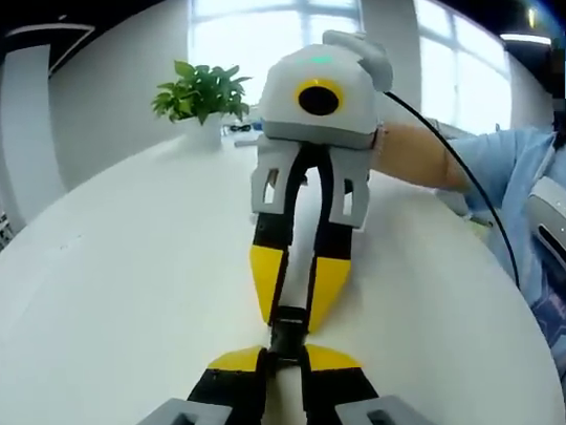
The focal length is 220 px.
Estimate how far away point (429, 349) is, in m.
0.111
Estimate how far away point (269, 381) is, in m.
0.109
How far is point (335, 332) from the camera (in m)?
0.133
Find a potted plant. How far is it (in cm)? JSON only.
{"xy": [205, 93], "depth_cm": 60.2}
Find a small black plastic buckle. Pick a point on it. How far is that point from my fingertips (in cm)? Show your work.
Where the fingertips would meet: pixel (274, 331), depth ≈ 12.4 cm
Small black plastic buckle: pixel (289, 327), depth ≈ 12.9 cm
Ahead = object depth − fingertip depth = 12.9 − 12.4 = 0.5 cm
Right of the fingertips ≈ 1.0 cm
Down from the fingertips ≈ 0.0 cm
Straight-line distance = √(ahead² + right² + down²) = √(0.5² + 1.0² + 0.0²) = 1.1 cm
